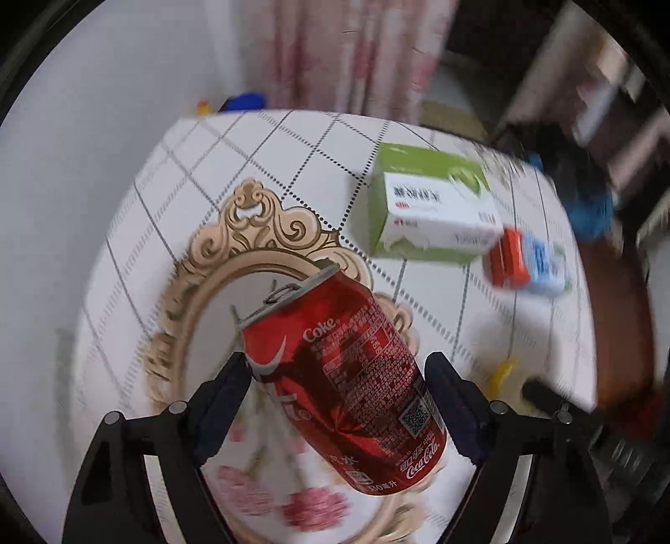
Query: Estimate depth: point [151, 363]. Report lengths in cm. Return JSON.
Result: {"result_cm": 15.3}
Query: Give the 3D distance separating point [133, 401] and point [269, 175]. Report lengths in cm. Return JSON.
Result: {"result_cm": 23.0}
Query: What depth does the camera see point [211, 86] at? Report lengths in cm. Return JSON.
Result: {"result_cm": 64.7}
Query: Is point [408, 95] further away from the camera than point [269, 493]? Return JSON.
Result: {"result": true}
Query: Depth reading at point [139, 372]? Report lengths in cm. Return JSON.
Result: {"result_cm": 14.9}
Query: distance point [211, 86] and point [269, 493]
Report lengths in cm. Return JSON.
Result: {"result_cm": 109.4}
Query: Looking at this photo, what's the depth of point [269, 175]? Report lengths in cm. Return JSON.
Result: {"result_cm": 21.6}
